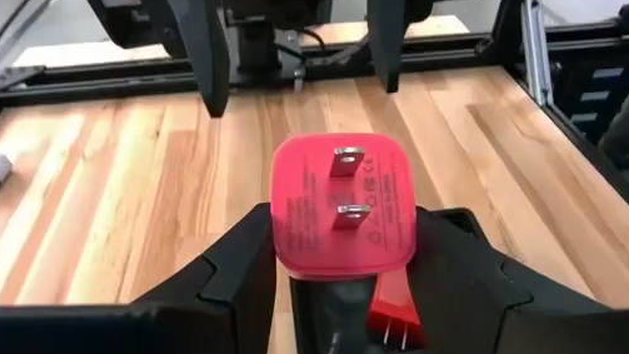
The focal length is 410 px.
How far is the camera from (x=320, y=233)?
10.1 centimetres

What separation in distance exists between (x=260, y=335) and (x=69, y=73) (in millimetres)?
664

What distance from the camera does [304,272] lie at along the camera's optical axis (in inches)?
3.93

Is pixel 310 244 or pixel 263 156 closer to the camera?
pixel 310 244

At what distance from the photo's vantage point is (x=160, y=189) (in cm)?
45.2

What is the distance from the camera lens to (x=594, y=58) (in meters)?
0.64

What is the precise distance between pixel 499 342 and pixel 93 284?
386 millimetres

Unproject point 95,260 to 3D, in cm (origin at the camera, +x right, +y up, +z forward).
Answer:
(-21.0, -8.0, 38.4)

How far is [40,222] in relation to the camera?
41.9 cm

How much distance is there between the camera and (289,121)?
53.6 centimetres

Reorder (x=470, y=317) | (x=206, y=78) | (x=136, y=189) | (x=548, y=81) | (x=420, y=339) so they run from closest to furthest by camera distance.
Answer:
(x=470, y=317)
(x=206, y=78)
(x=420, y=339)
(x=136, y=189)
(x=548, y=81)

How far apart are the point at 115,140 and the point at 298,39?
0.31 m

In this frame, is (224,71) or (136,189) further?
(136,189)

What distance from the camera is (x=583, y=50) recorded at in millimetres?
627

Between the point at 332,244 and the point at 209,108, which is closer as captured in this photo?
the point at 332,244

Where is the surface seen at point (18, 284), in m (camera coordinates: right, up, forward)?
(-0.273, -0.099, 0.367)

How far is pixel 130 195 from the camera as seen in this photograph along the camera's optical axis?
44.6 cm

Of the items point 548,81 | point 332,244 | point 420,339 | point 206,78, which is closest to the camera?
point 332,244

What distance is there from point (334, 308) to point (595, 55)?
0.59 meters

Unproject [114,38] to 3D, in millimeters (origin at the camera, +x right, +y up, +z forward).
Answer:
(-97, 67, 190)

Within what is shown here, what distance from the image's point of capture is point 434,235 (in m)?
0.09

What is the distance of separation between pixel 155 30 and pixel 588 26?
748mm

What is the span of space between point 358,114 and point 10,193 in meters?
0.43
